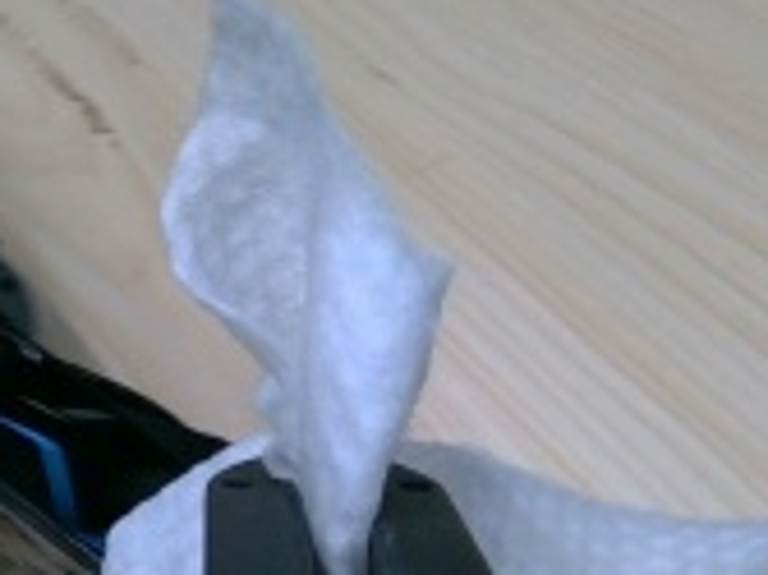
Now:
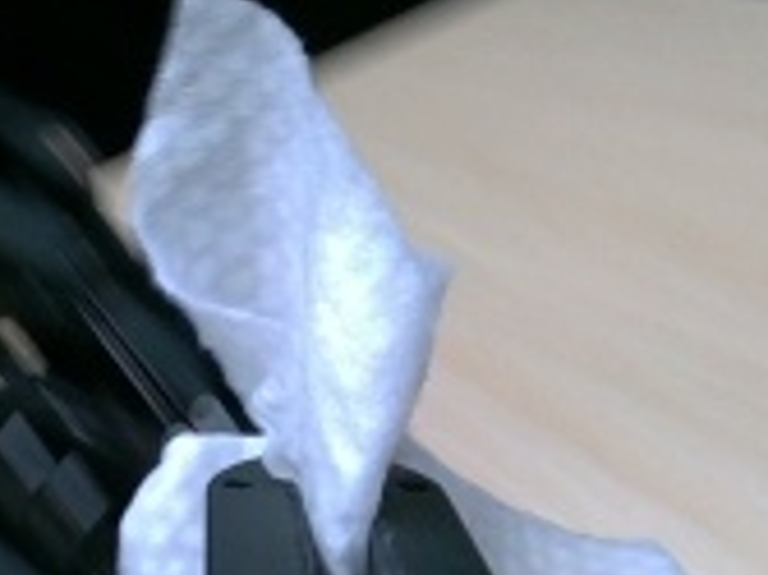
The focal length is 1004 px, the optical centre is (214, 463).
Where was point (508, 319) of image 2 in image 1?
[479, 137]
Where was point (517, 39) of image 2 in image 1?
out of view
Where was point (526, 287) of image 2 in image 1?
[503, 100]
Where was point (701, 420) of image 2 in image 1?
[702, 296]
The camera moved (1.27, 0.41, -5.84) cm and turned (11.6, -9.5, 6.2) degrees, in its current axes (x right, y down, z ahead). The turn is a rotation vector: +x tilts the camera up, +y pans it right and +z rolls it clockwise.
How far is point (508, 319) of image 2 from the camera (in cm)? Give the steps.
In image 1: (479, 137)
Lens distortion: small
Corrected for the turn = (479, 137) rotated by (-11.6, 9.5, -6.2) degrees = (622, 303)
Disparity in x = 622 - 508 = 114 px
Pixels from centre = 622 - 214 = 408 px
Depth = (focal length * move right - pixels from centre * move ahead) / disparity = (1004 * 1.27 - 408 * (-5.84)) / 114 = (1275.08 - (-2382.72)) / 114 = 3657.8 / 114 = 32.1 cm
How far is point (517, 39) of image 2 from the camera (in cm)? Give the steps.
In image 1: out of view, so can't triangulate
Estimated depth ≈ 49.2 cm
